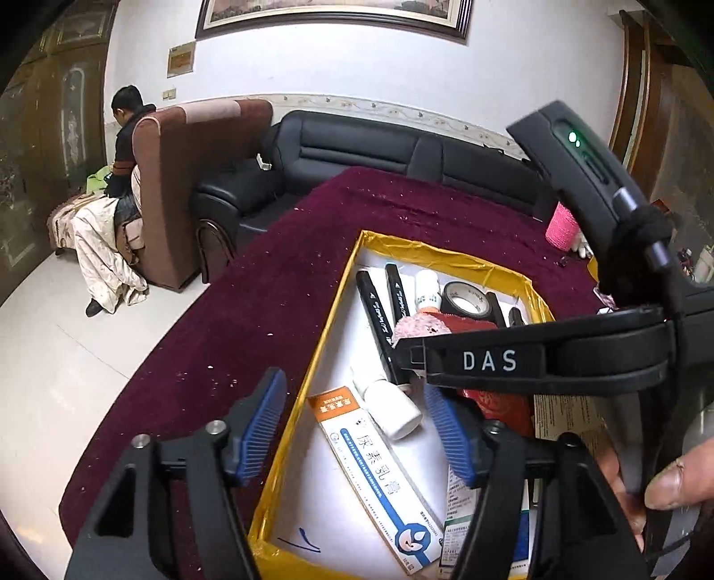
(1) which way does the small white bottle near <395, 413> need to move to get to the dark red cloth near <263, 315>? left or right? Format: JSON
Solution: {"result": "left"}
(2) The small white bottle doesn't move, so does the dark red cloth near <263, 315> have to travel farther from the camera or closer to the camera to get to it? Format: JSON
Solution: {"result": "closer"}
(3) Based on the photo, is the small white bottle narrow enough to grip with fingers that open to 0.5 in? Format: JSON
Solution: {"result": false}
(4) For moving the small white bottle to the dark red cloth near <263, 315>, state the direction in the image: up or down. Format: JSON
Solution: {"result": "up"}
